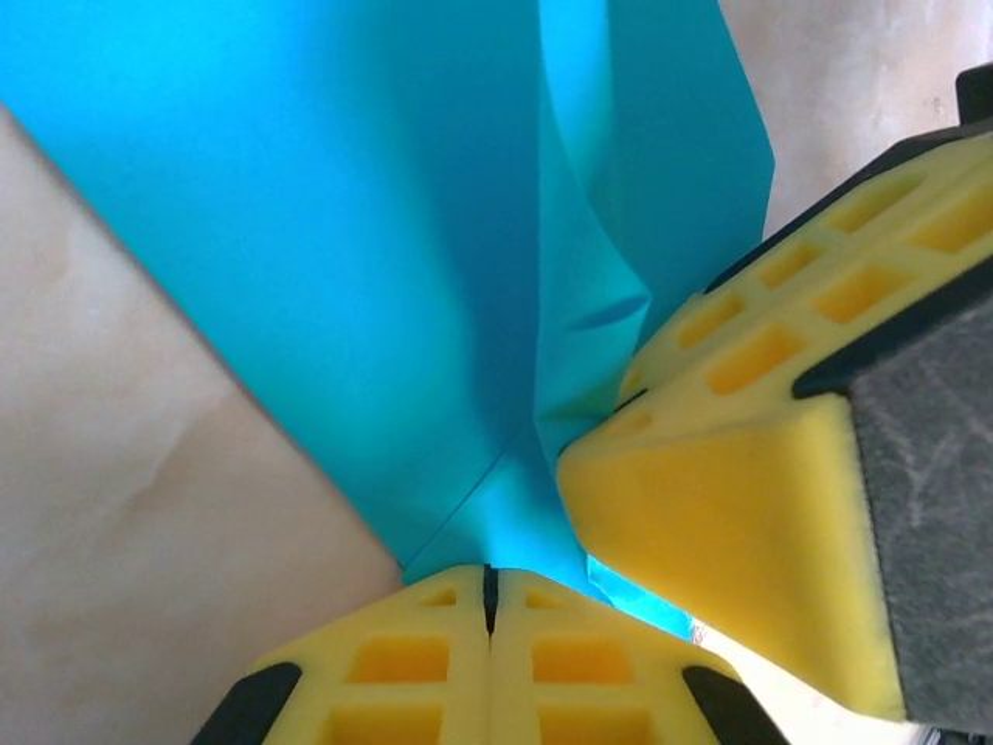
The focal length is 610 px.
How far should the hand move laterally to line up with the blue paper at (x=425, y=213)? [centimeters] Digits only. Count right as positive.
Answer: -0.9
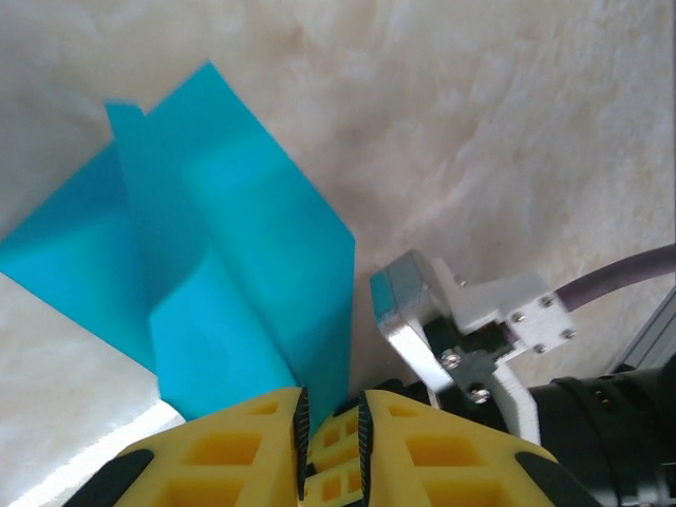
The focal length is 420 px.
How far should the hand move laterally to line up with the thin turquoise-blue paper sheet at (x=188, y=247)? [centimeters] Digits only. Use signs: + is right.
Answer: -5.5
